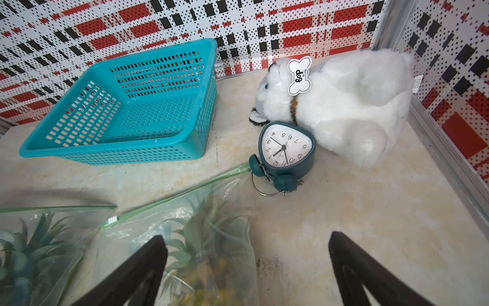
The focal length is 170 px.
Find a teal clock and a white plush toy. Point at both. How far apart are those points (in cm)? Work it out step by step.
Teal clock: at (287, 143), depth ≈ 26.3 cm
White plush toy: at (352, 109), depth ≈ 22.4 cm
Difference across the image ≈ 8.5 cm
Depth difference = 26.3 - 22.4 = 3.9 cm
Distance = sqrt(difference across the image^2 + depth difference^2) = sqrt(8.5^2 + 3.9^2) = 9.4 cm
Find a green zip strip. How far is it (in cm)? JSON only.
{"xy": [243, 168], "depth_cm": 31.6}
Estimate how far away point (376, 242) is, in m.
0.221
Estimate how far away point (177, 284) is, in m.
0.174
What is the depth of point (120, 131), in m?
0.447
